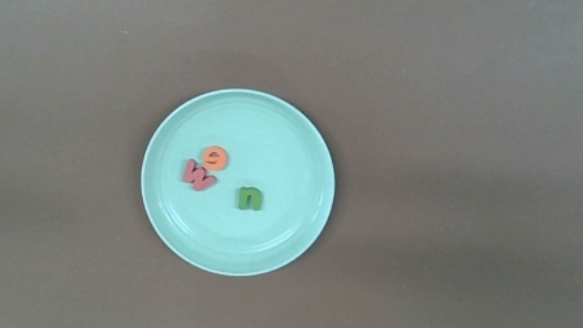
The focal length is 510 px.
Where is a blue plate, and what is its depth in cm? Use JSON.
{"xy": [279, 155], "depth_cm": 52.6}
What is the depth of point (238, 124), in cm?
51.8
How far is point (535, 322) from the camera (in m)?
0.560
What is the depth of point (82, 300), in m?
0.588
